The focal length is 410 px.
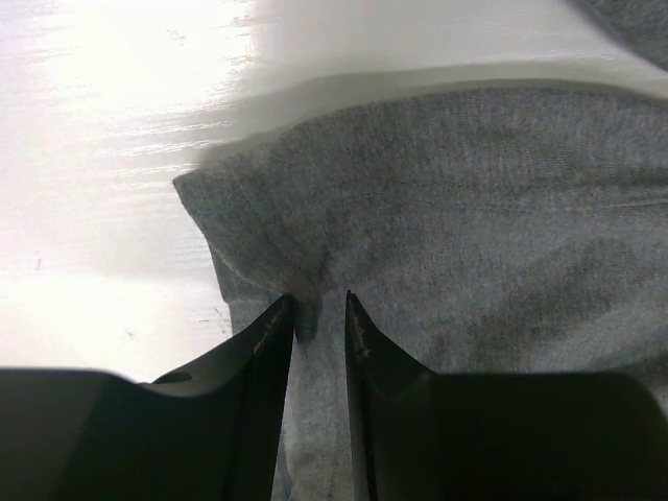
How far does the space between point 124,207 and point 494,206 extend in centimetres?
12.8

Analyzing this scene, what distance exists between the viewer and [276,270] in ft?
0.497

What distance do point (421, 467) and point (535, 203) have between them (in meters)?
0.128

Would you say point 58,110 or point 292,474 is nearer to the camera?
point 58,110

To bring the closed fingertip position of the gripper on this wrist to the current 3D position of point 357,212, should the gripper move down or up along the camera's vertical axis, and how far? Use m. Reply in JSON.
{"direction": "up", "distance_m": 0.031}

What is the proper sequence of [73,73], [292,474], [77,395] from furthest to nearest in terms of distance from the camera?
[292,474] → [73,73] → [77,395]

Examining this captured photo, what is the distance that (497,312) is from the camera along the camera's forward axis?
16.4 cm

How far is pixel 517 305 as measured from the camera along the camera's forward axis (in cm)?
16.3

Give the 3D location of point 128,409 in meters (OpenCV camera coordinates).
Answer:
(-0.020, 0.015, 0.040)

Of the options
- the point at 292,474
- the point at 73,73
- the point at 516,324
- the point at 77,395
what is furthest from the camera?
the point at 292,474

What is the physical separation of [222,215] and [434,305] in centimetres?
8.8

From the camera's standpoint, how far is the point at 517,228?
0.488 feet

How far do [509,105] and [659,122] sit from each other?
0.166ft

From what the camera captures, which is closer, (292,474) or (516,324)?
(516,324)

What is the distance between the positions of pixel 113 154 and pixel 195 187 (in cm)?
2.7

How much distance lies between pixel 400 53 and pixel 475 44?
0.072 ft

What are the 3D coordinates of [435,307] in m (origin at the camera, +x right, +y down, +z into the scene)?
(0.041, 0.021, 0.163)

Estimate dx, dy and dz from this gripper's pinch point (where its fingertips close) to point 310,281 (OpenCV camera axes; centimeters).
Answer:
(-0.3, -0.6, 0.8)

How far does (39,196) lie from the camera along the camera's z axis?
13.5 centimetres

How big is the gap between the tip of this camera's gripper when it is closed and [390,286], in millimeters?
30

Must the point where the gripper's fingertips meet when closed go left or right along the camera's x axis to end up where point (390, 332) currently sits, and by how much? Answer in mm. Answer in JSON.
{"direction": "right", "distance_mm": 30}

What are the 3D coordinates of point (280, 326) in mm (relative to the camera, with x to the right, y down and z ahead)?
(-15, 20, 117)

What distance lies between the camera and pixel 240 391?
71mm

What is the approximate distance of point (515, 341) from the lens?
170mm

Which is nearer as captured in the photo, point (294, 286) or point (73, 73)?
point (73, 73)

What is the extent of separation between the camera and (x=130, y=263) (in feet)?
0.496

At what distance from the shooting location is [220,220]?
139 mm
